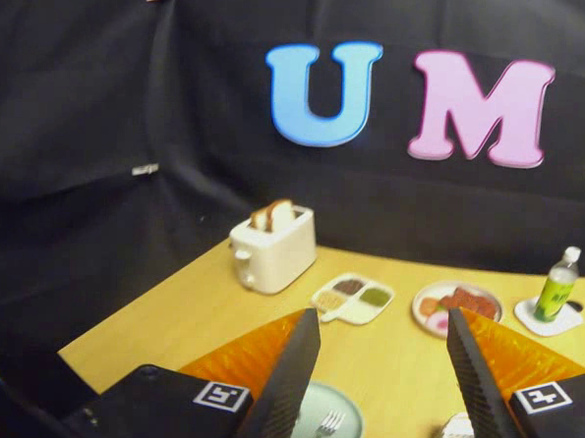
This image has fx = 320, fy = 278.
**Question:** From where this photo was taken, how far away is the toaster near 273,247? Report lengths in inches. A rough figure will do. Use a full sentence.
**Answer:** Seen from the camera, the toaster near 273,247 lies at a depth of 28 inches.

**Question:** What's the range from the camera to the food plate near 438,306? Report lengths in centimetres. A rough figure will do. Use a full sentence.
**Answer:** The distance from the camera to the food plate near 438,306 is 62 centimetres.

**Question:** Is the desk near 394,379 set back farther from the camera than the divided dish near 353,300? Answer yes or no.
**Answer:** No.

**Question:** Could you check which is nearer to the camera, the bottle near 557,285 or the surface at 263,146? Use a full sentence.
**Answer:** The nearer to the camera, of the bottle near 557,285 and the surface at 263,146, is the bottle near 557,285.

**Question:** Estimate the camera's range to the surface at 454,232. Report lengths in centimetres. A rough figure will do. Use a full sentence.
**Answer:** The surface at 454,232 appears at a camera distance of 83 centimetres.

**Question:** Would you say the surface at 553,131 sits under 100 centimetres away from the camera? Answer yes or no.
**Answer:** Yes.

